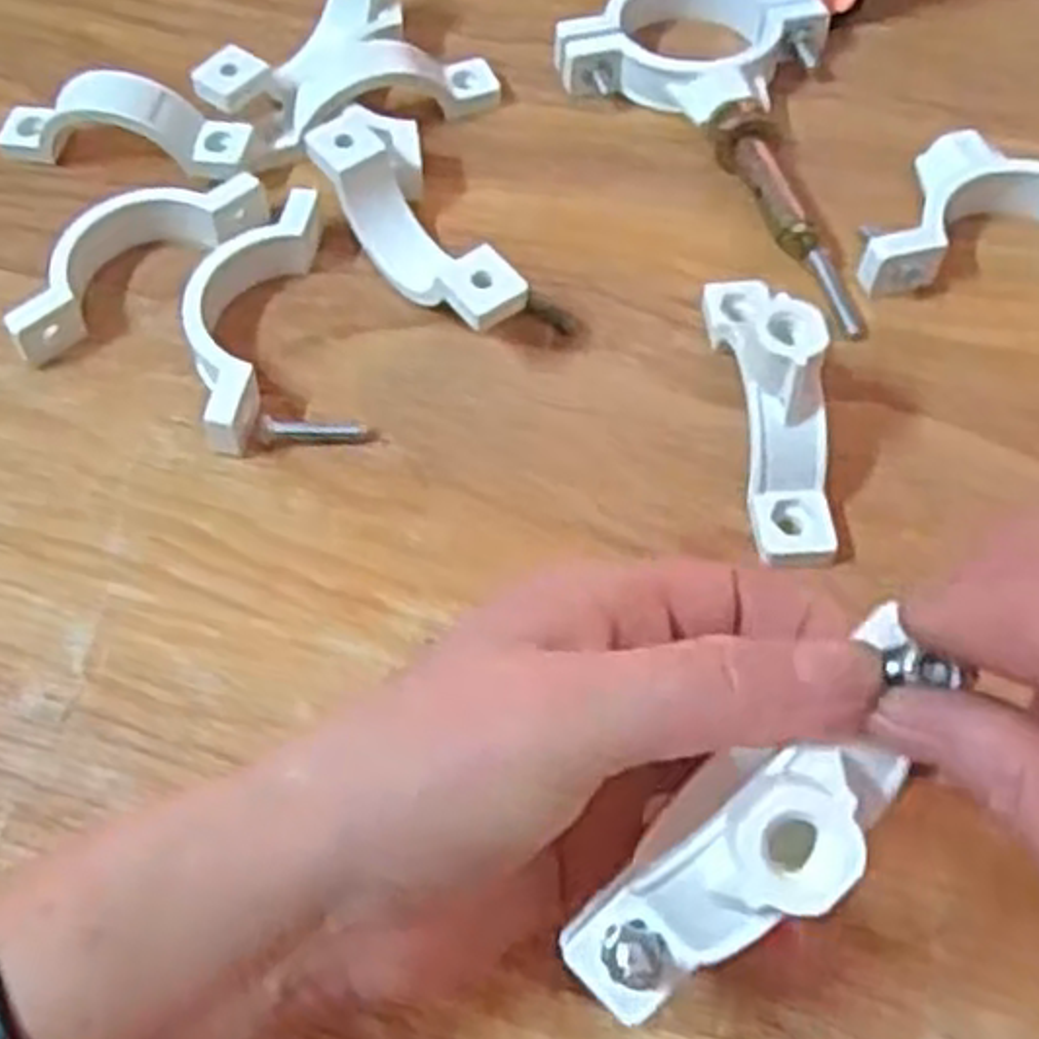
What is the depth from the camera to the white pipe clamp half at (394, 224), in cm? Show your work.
Edges: (338, 115), (491, 328)
True span across the line of sight: about 7.9 cm
Span in the image = sqrt((491 - 338)^2 + (328 - 115)^2) = 262 px
Focal length: about 1260 px
Depth = focal length * true span / span in the image = 1260 * 7.9 / 262 = 38.0 cm
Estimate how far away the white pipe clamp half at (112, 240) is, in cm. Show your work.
Edges: (9, 334), (251, 174)
True span across the line of sight: about 9.0 cm
Span in the image = sqrt((251 - 9)^2 + (334 - 174)^2) = 290 px
Depth = focal length * true span / span in the image = 1260 * 9.0 / 290 = 39.1 cm
